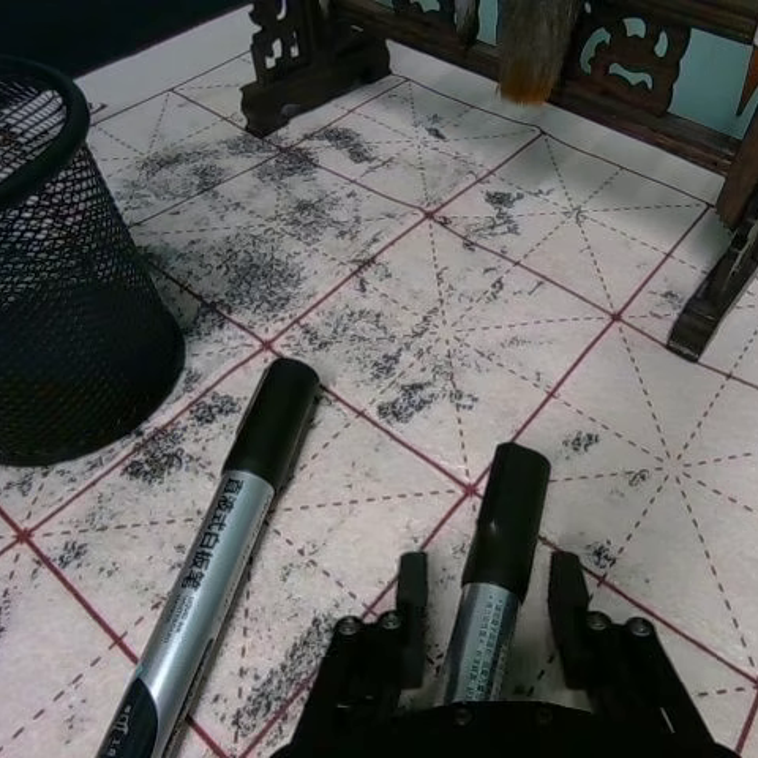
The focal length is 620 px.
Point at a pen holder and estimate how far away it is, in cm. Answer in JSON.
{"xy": [38, 285], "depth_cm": 17.1}
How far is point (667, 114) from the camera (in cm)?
24.8
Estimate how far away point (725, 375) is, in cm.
24.3
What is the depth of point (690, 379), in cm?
24.1
